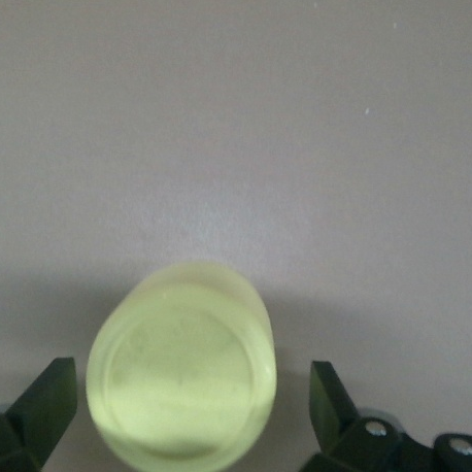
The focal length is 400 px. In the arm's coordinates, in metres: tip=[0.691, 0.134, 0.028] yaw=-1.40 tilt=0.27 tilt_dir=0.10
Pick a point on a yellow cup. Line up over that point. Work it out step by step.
Yellow cup: pixel (181, 363)
Spot straight below the gripper: (196, 371)
Error right in the picture ≈ -0.003 m
Error up in the picture ≈ 0.013 m
Picture right, in the arm's axes = (cos(yaw), sin(yaw)) = (cos(-1.40), sin(-1.40)) = (0.170, -0.985)
Picture up, in the arm's axes = (-sin(yaw), cos(yaw)) = (0.985, 0.170)
Move = error right × picture right + error up × picture up = -0.003 × (0.170, -0.985) + 0.013 × (0.985, 0.170) = (0.012, 0.005) m
Target = tip + move = (0.691, 0.134) + (0.012, 0.005) = (0.703, 0.139) m
Length of the move = √(0.012² + 0.005²) = 0.013 m
Lined up already (within 0.02 m)? 0.013 < 0.02, so yes
